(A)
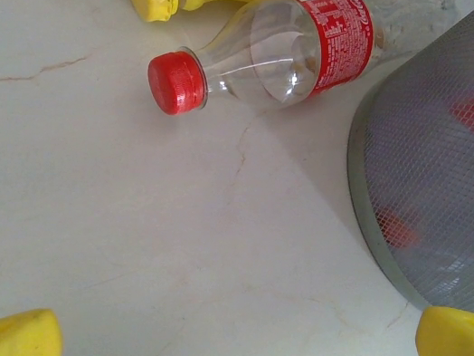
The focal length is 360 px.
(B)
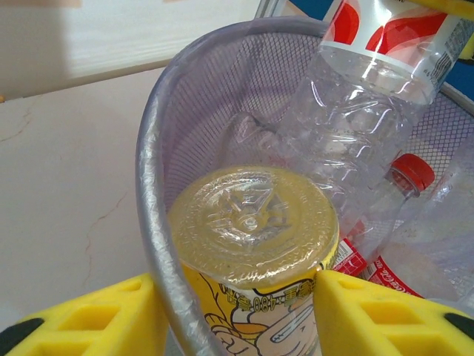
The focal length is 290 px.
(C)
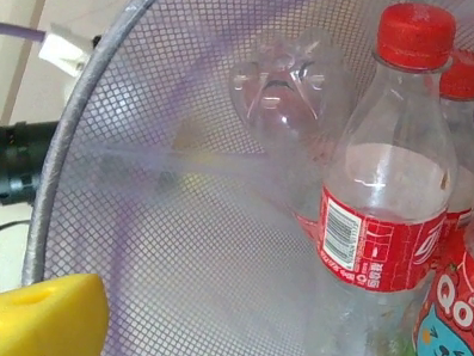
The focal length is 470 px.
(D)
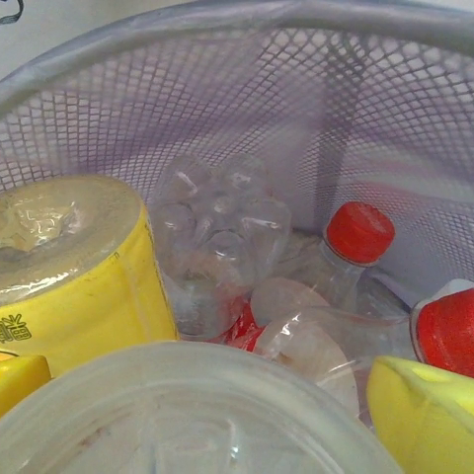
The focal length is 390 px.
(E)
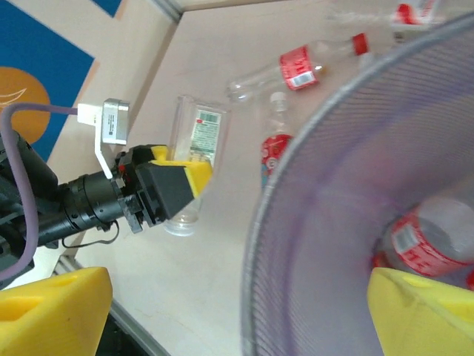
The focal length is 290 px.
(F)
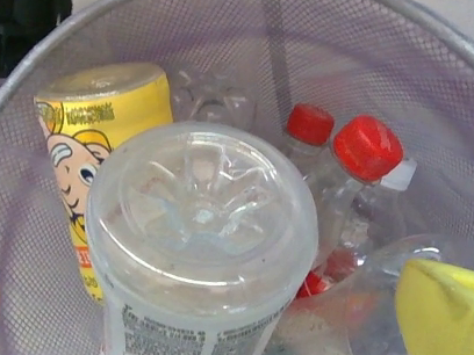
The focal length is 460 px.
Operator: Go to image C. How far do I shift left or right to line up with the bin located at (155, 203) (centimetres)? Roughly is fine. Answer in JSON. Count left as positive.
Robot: {"left_cm": 8}
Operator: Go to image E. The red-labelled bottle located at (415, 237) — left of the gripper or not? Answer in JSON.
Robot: {"estimate": false}
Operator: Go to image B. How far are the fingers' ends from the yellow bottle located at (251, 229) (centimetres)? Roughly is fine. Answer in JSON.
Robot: {"estimate_cm": 2}
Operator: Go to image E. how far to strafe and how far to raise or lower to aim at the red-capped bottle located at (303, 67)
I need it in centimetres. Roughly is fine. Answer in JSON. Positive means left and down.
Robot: {"left_cm": -10, "down_cm": -2}
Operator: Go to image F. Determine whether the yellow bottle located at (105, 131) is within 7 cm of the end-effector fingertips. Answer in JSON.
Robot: {"estimate": false}
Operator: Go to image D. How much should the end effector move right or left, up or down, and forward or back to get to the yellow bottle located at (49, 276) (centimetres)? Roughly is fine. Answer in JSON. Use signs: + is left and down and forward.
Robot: {"left_cm": 4, "down_cm": -2, "forward_cm": 1}
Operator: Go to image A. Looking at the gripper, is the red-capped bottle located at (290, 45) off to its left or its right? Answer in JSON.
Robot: {"estimate": "right"}
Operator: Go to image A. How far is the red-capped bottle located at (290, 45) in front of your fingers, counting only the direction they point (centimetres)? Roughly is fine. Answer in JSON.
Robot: {"estimate_cm": 14}
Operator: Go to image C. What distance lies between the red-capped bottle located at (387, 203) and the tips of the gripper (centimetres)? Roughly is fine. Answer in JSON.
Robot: {"estimate_cm": 11}
